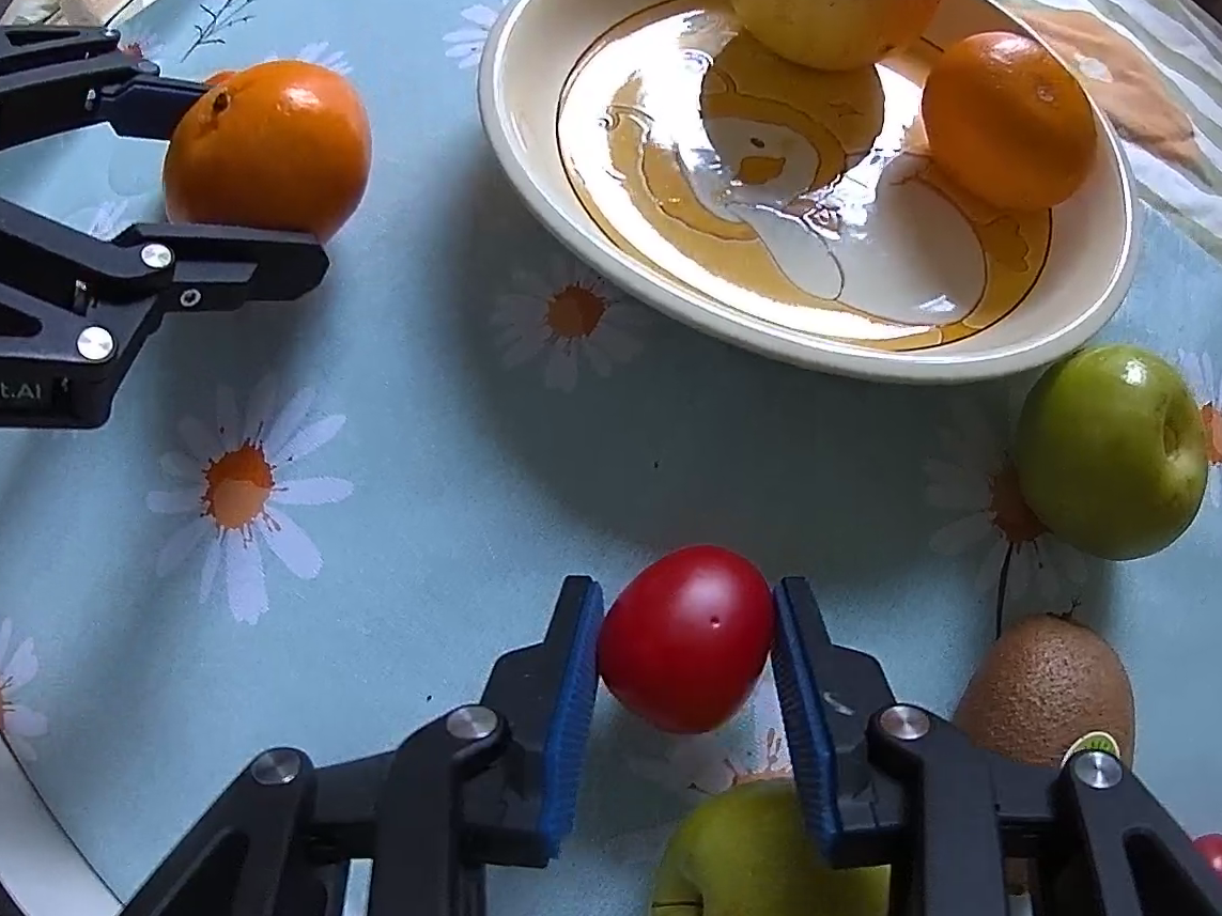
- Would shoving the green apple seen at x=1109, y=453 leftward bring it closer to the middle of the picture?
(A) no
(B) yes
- B
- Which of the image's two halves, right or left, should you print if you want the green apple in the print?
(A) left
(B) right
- B
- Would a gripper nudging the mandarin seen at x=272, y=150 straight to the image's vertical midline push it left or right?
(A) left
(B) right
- B
